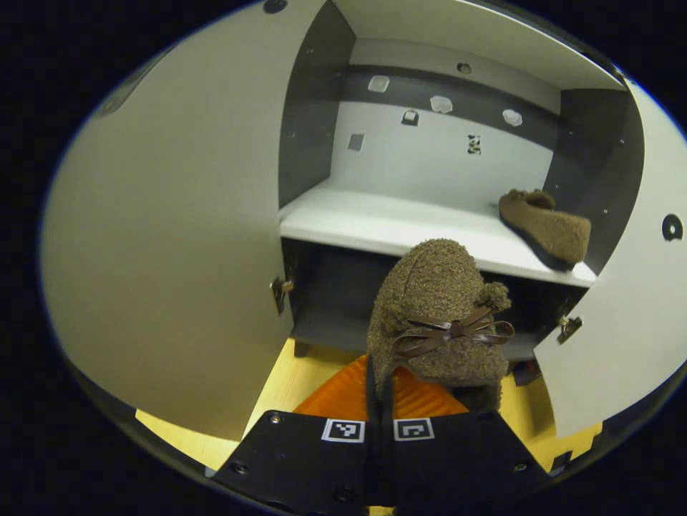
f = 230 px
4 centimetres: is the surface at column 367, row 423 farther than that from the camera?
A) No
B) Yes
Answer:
B
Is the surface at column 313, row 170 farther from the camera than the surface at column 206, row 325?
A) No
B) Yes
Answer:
B
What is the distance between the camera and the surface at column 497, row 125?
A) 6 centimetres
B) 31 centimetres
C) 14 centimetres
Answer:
B
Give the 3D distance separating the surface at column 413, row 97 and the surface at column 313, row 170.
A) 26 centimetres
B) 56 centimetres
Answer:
A
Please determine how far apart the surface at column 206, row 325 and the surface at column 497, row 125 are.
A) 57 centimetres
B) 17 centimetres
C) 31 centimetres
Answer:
A
